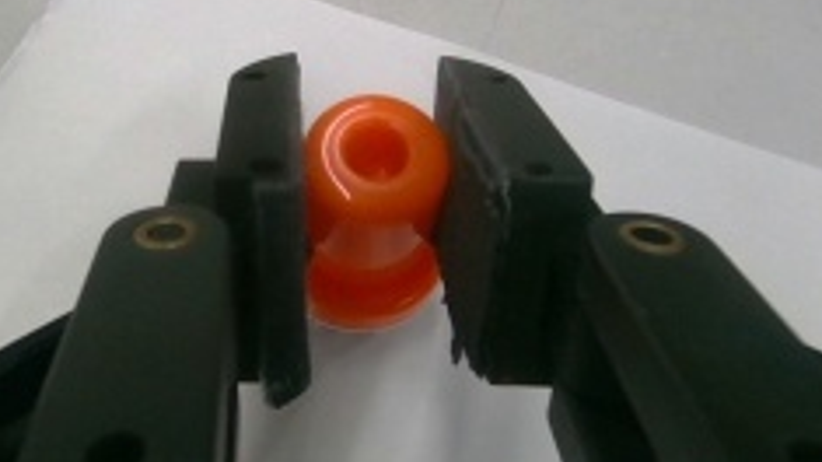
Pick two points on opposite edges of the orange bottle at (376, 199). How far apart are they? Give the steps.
Physical size ~ 3.2 cm
Opposite edges: (376, 96), (376, 327)
Size in pixels = 327 - 96 = 231 px
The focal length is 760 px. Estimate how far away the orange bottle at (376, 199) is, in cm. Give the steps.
Depth = focal length * physical size / size in pixels = 760 * 3.2 / 231 = 10.5 cm
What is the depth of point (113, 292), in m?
0.067
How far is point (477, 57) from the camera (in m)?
0.147
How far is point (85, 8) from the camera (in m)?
0.142
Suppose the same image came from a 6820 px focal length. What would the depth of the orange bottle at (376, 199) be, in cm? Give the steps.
Depth = focal length * physical size / size in pixels = 6820 * 3.2 / 231 = 94.5 cm
